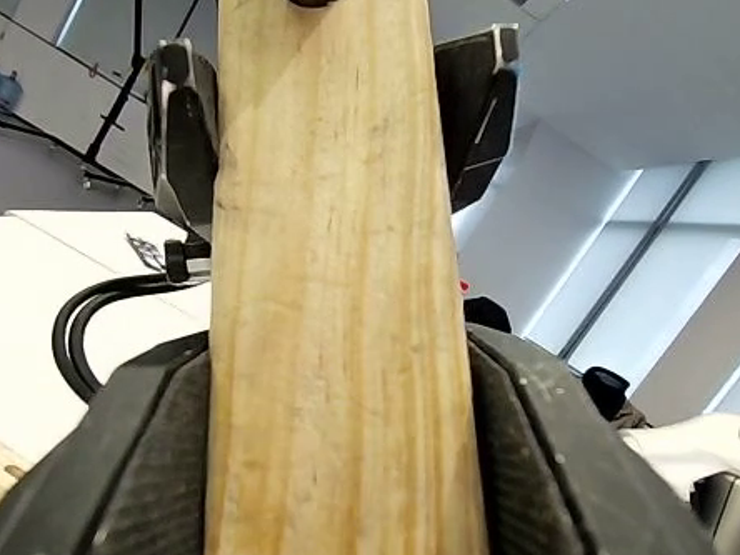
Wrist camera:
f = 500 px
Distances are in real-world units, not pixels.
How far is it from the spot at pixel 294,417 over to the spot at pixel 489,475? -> Approximately 2.9 centimetres
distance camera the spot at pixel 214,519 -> Approximately 6.9 centimetres
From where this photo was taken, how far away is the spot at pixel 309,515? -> Approximately 6.8 centimetres
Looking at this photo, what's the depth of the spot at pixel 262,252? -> Approximately 8.4 centimetres
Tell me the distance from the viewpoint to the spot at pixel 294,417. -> Approximately 7.4 centimetres
